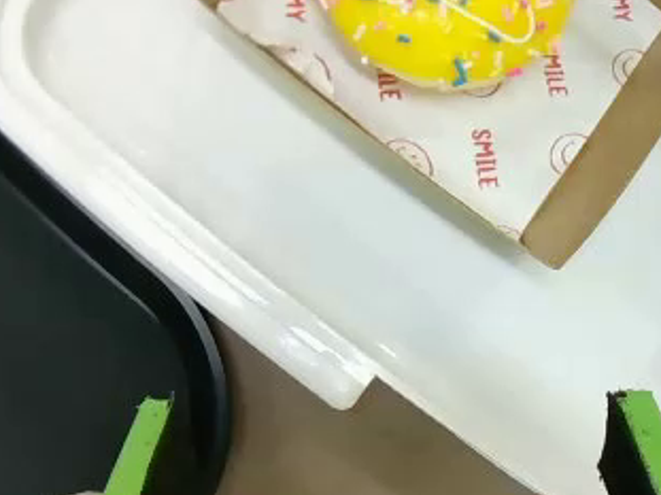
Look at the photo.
From where this photo was taken, how far away is the point at 568,168?
Options: 11.4 cm | 25.1 cm

25.1 cm

What's the camera's distance to the point at 332,5?
Options: 22.6 cm | 12.0 cm

22.6 cm

What is the depth value of the point at 370,117?
Options: 15.0 cm | 24.5 cm

24.5 cm

